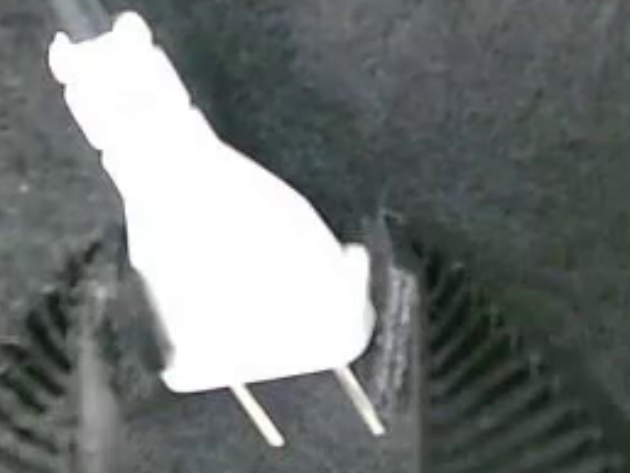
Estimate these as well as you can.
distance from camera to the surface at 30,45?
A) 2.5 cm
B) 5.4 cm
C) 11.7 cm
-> C
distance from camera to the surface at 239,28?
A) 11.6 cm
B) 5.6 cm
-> A
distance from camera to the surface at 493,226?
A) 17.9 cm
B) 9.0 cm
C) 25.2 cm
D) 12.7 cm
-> D
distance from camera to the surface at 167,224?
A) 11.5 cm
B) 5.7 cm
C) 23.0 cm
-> A
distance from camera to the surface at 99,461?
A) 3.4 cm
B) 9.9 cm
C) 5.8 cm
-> B
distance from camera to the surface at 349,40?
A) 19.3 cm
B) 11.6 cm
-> B
